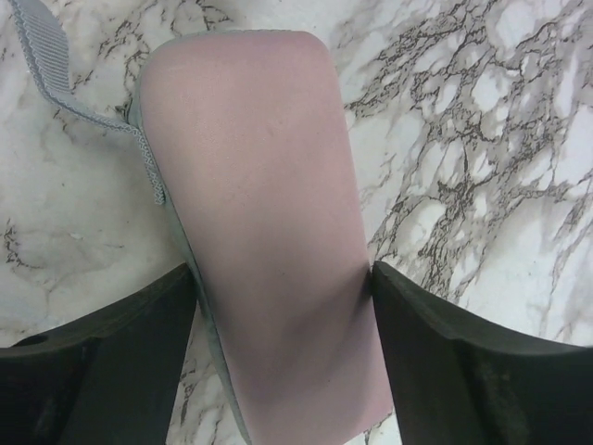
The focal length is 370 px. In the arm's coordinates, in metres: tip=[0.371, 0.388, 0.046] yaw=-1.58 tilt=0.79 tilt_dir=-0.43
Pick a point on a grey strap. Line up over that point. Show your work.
Grey strap: at (44, 41)
Going straight down, the gripper lands at: (284, 272)
Offset right in the picture ≈ -0.081 m
Offset up in the picture ≈ 0.088 m
Picture right, in the arm's axes = (cos(yaw), sin(yaw)) = (cos(-1.58), sin(-1.58)) = (-0.009, -1.000)
Picture up, in the arm's axes = (-sin(yaw), cos(yaw)) = (1.000, -0.009)
Move = offset right × picture right + offset up × picture up = -0.081 × (-0.009, -1.000) + 0.088 × (1.000, -0.009) = (0.089, 0.080) m
New position = tip + move = (0.371, 0.388) + (0.089, 0.080) = (0.460, 0.468) m
Length of the move = √(0.089² + 0.080²) = 0.120 m
Lined up before the move (within 0.02 m)? 0.120 ≥ 0.02, so no
